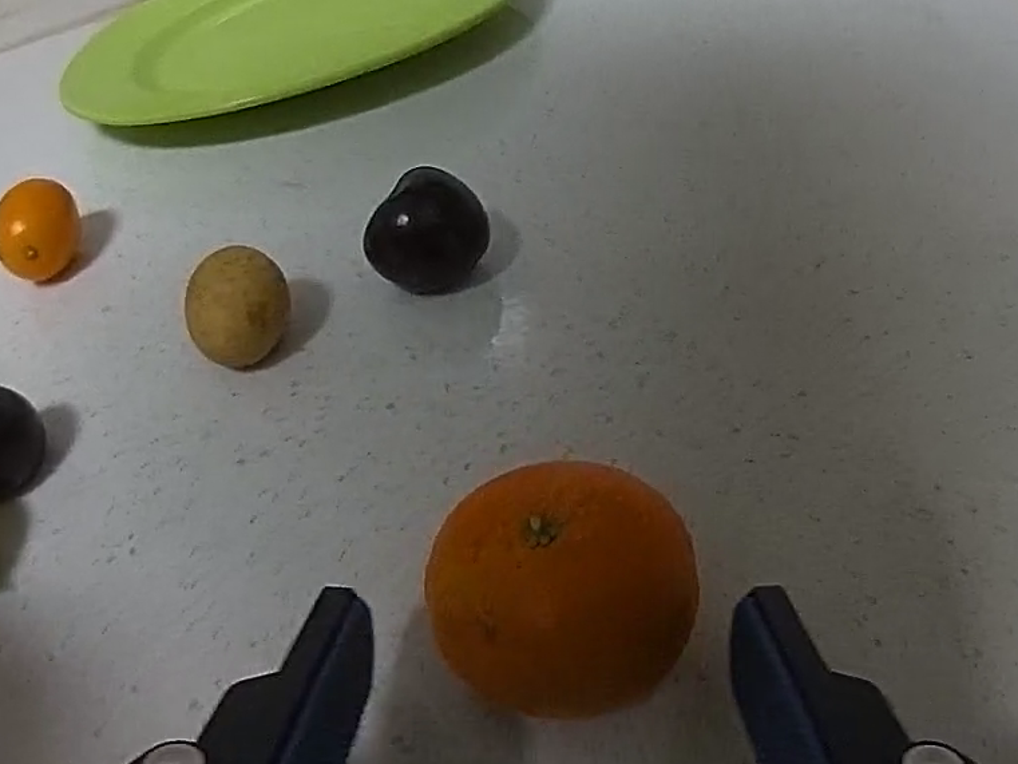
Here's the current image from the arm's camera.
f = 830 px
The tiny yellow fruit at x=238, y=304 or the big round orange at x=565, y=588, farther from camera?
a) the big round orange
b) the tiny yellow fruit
b
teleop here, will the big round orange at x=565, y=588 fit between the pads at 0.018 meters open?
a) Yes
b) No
b
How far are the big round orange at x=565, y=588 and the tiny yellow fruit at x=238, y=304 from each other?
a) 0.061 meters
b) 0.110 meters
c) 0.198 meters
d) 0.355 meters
b
